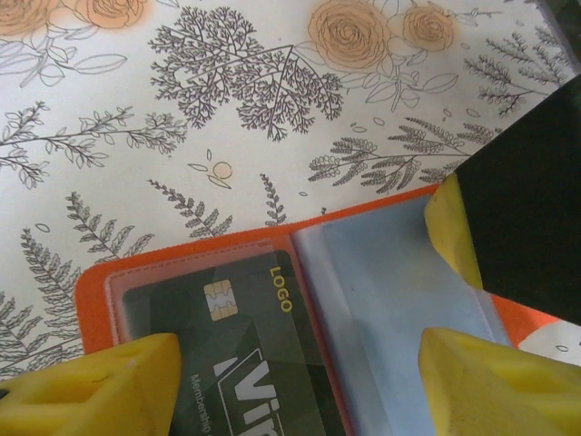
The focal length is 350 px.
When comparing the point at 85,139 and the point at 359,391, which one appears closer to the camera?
the point at 359,391

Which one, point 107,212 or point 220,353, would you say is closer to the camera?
point 220,353

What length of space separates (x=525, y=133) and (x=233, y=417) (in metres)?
0.110

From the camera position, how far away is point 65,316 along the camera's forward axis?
0.400 ft

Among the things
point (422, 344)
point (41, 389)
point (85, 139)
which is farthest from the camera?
point (85, 139)

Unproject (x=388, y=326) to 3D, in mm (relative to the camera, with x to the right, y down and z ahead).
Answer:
(34, 38, 125)

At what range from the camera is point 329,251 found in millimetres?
134

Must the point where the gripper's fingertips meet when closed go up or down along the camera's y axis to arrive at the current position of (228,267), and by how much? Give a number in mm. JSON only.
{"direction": "up", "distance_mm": 18}

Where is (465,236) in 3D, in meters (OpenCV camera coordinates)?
(0.050, 0.005, 0.102)

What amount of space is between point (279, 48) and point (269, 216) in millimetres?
78

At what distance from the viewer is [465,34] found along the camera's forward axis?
0.176m

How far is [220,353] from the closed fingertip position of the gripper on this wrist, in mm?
29

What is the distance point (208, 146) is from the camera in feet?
0.471

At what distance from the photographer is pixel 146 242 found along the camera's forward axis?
13.1 cm

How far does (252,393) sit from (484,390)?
2.67 inches

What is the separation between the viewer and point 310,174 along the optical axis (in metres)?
0.147

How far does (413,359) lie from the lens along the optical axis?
120 millimetres

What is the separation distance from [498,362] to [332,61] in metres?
0.138

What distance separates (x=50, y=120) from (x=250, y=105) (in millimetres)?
78

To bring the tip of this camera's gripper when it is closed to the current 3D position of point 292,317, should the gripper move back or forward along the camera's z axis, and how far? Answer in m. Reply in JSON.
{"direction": "forward", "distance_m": 0.026}

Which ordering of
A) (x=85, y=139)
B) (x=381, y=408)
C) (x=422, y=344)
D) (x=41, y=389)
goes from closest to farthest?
(x=41, y=389), (x=422, y=344), (x=381, y=408), (x=85, y=139)

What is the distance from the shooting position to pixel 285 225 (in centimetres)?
14.0

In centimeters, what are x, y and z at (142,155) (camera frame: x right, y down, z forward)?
(-6.0, -2.5, 13.9)

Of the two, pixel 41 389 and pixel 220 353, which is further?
pixel 220 353

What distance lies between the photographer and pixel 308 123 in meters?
0.152

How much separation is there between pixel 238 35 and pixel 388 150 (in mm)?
84

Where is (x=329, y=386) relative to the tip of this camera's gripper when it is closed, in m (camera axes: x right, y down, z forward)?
(0.010, 0.021, 0.023)
